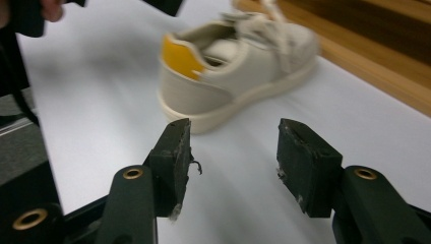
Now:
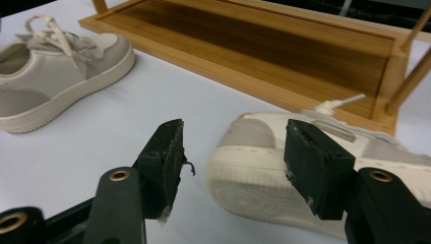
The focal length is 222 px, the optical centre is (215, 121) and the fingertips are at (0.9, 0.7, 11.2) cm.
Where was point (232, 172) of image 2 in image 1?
out of view
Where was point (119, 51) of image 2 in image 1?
[310, 52]
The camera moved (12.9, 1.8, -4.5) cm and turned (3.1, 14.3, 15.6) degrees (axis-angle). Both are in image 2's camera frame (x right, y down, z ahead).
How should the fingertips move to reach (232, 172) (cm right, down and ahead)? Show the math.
Match in image 1: out of view, so can't triangulate
Depth ≈ 12.3 cm
Right of the camera = (x − centre x) × depth / focal length = (232 − 215) × 12.3 / 222 = 0.9 cm
Down from the camera = (y − centre y) × depth / focal length = (172 − 121) × 12.3 / 222 = 2.8 cm
Offset = (right, down, depth) − fingertips = (0.9, 2.8, 12.3) − (0.9, 0.7, 11.2) = (0.0, 2.1, 1.1) cm
If I closed now, would that point be between the fingertips? no
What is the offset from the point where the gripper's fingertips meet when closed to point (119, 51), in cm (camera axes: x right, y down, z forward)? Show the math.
Match in image 1: (310, 52)
Lens distortion: small
Corrected for the turn = (310, 52) rotated by (-3.1, -14.3, -15.6) degrees = (231, 55)
Parallax in x = 231 − 119 = 112 px
Pixels from centre = 231 − 215 = 16 px
Depth = (focal length × move right − pixels from centre × move ahead) / parallax = (222 × 12.9 − 16 × (-4.5)) / 112 = (2863.8 − (-72)) / 112 = 2935.8 / 112 = 26.2 cm
Right of the camera ≈ -11.4 cm
Down from the camera ≈ -8.4 cm
Offset = (right, down, depth) − fingertips = (-11.4, -8.4, 26.2) − (0.9, 0.7, 11.2) = (-12.3, -9.1, 15.0) cm
If I closed now, would that point be between the fingertips? no
